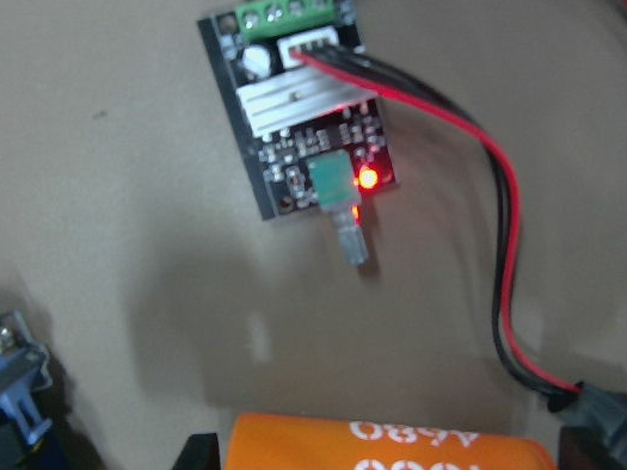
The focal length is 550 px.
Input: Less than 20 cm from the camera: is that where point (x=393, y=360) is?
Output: Yes.
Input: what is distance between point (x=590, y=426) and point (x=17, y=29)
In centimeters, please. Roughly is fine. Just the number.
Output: 18
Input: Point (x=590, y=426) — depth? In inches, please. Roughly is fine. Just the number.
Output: 6
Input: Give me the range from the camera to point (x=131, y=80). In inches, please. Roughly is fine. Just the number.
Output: 5
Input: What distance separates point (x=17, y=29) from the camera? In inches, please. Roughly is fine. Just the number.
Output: 5
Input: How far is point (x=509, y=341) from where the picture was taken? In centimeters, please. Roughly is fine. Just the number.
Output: 15
